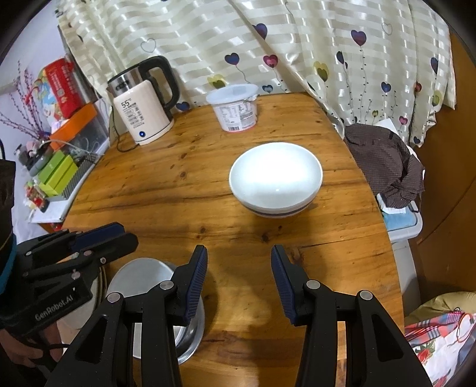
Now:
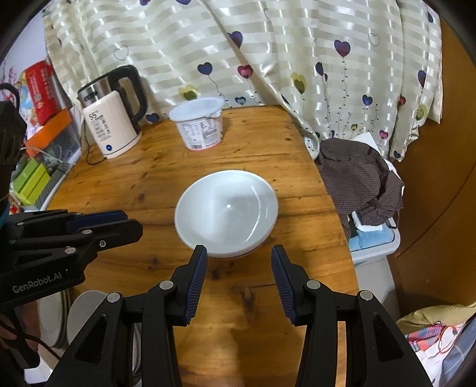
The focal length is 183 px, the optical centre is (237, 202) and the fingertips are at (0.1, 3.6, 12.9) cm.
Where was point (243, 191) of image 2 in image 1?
[289, 160]
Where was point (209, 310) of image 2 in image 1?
[260, 271]
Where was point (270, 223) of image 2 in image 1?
[313, 189]
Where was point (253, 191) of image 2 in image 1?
[298, 160]
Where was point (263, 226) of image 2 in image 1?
[307, 192]
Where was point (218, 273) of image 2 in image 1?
[267, 236]
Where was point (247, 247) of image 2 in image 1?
[293, 210]
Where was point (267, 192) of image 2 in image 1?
[311, 161]
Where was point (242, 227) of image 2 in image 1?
[289, 193]
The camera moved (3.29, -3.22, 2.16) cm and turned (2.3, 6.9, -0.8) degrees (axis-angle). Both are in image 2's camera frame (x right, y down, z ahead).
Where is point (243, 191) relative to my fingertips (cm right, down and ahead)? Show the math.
In image 1: (289, 160)
Lens distortion: too large to triangulate
Estimated depth ≈ 22.1 cm
Right of the camera = (x − centre x) × depth ÷ focal length = (243 − 237) × 22.1 ÷ 183 = 0.7 cm
Down from the camera = (y − centre y) × depth ÷ focal length = (191 − 202) × 22.1 ÷ 183 = -1.3 cm
Offset = (right, down, depth) − fingertips = (0.7, -1.3, 22.1) − (0.1, 3.6, 12.9) = (0.6, -4.9, 9.2) cm
Between the fingers? no
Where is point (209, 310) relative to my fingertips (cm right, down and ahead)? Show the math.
In image 1: (260, 271)
Lens distortion: too large to triangulate
Estimated depth ≈ 17.7 cm
Right of the camera ≈ -3.2 cm
Down from the camera ≈ 12.1 cm
Offset = (right, down, depth) − fingertips = (-3.2, 12.1, 17.7) − (0.1, 3.6, 12.9) = (-3.3, 8.5, 4.8) cm
Between the fingers? no
